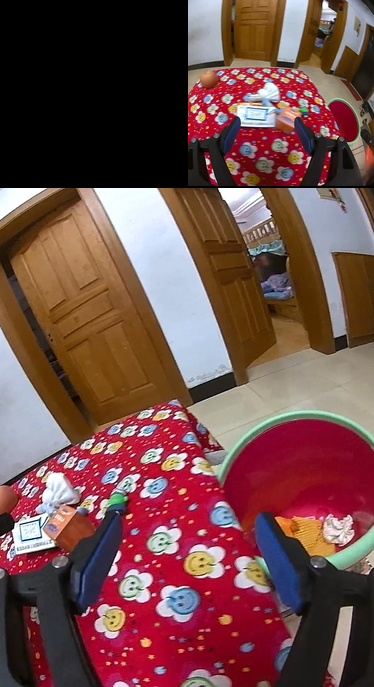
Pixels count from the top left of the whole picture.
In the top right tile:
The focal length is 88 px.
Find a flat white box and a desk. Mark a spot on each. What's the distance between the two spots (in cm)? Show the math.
Flat white box: pixel (257, 118), depth ≈ 19.5 cm
Desk: pixel (255, 143), depth ≈ 17.8 cm
Difference across the image ≈ 5.8 cm
Depth difference = 19.5 - 17.8 = 1.7 cm
Distance = √(difference across the image² + depth difference²) = √(5.8² + 1.7²) = 6.0 cm
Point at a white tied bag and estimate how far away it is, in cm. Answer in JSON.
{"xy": [269, 94], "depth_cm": 24.4}
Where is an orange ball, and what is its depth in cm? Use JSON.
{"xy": [209, 79], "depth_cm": 26.6}
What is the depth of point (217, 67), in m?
1.44
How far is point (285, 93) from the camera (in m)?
0.31
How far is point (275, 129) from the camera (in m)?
0.21
